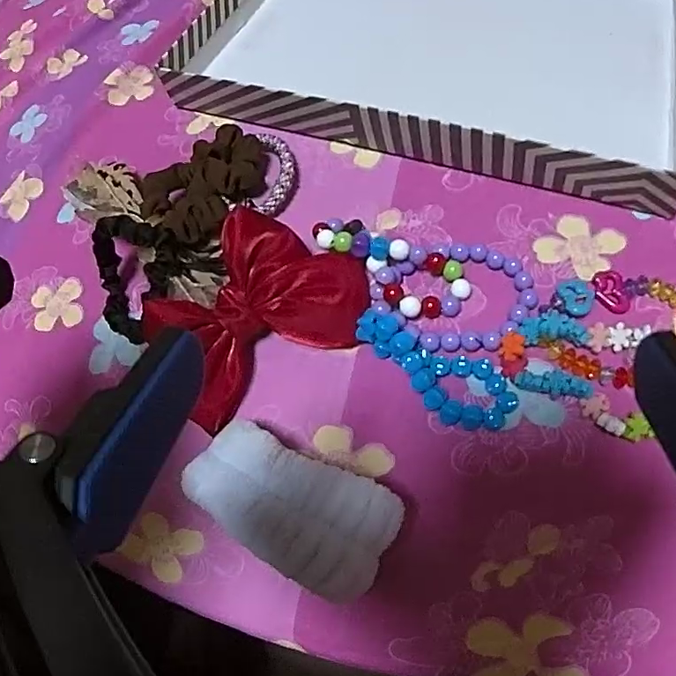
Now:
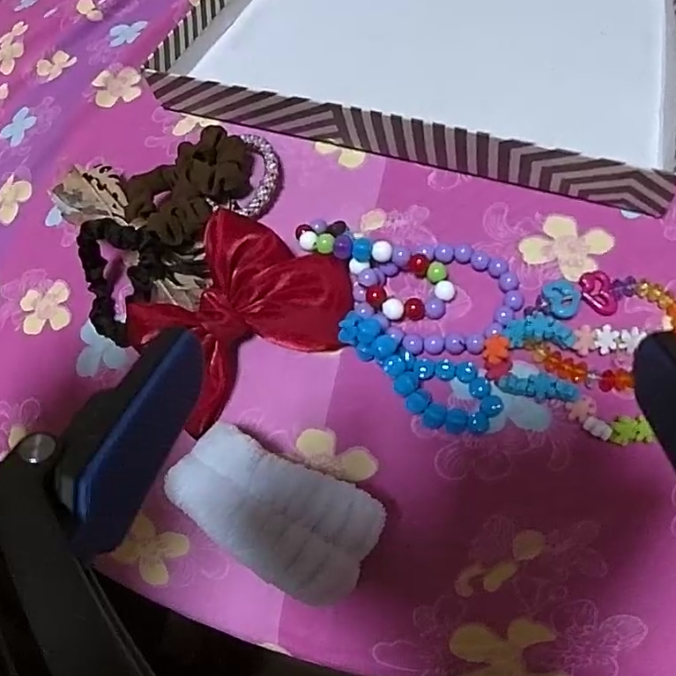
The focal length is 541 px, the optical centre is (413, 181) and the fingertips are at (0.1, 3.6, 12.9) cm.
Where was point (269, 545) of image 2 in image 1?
[287, 542]
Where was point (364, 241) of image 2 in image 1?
[381, 239]
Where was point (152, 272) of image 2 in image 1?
[169, 269]
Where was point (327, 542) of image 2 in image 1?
[345, 538]
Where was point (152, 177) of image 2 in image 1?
[167, 175]
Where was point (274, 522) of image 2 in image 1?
[292, 518]
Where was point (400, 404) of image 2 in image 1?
[417, 400]
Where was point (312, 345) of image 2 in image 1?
[329, 342]
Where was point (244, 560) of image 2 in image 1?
[262, 556]
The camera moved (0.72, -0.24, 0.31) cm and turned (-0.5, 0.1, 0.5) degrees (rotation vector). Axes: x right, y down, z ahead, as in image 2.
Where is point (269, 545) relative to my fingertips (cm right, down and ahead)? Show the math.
In image 1: (287, 542)
Lens distortion: too large to triangulate
Estimated depth ≈ 15.0 cm
Right of the camera ≈ -4.9 cm
Down from the camera ≈ 12.5 cm
From the fingertips = (right, down, depth) − fingertips = (-4.9, 12.5, 15.0) − (0.1, 3.6, 12.9) = (-5.0, 8.9, 2.1) cm
Is that point where the fingertips would close? no
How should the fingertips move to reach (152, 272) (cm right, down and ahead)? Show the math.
In image 1: (169, 269)
Lens distortion: too large to triangulate
Estimated depth ≈ 23.1 cm
Right of the camera ≈ -12.3 cm
Down from the camera ≈ 4.3 cm
From the fingertips = (right, down, depth) − fingertips = (-12.3, 4.3, 23.1) − (0.1, 3.6, 12.9) = (-12.4, 0.7, 10.2) cm
Is that point where the fingertips would close? no
